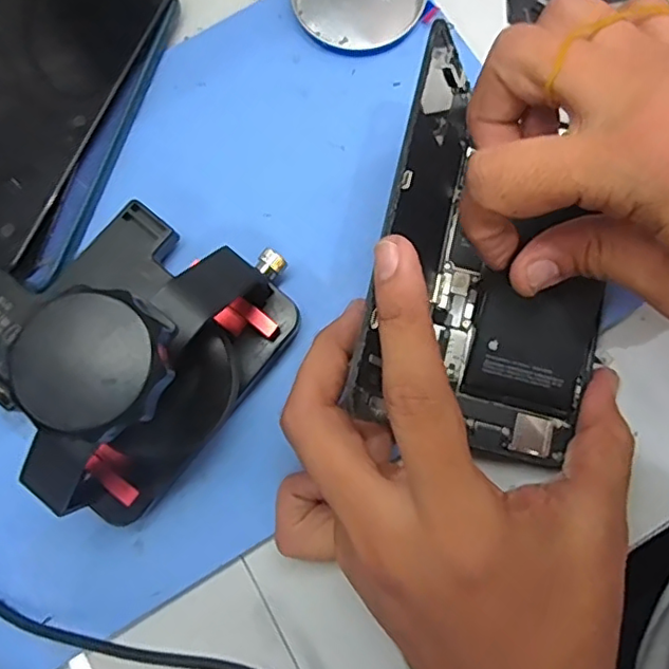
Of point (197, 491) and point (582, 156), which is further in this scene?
point (197, 491)

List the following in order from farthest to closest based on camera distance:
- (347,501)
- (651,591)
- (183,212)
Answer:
(651,591)
(183,212)
(347,501)

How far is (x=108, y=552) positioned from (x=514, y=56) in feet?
0.798

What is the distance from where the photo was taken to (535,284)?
0.723 ft

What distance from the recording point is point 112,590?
0.846 feet

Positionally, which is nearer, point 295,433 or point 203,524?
point 295,433

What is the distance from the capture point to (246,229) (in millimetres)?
278

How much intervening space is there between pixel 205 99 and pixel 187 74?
0.68 inches

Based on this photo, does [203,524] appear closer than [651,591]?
Yes

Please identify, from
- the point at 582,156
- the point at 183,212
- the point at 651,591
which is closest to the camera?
the point at 582,156

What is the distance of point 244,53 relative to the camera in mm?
293

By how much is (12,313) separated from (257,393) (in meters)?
0.105

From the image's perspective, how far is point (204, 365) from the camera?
0.221 meters

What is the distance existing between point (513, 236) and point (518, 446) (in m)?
0.089

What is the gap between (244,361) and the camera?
256 millimetres

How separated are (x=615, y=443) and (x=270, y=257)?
0.150 metres

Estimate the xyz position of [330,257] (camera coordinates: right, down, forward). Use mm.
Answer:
(-2, -35, 278)

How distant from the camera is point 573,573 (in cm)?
20.8

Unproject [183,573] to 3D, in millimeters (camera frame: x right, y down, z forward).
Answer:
(-60, 93, 258)

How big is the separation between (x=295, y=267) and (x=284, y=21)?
0.125m

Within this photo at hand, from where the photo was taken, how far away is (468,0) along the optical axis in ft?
0.974

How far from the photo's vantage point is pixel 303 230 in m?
0.279

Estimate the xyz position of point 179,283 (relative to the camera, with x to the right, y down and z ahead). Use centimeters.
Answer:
(-5.2, -1.7, 20.6)
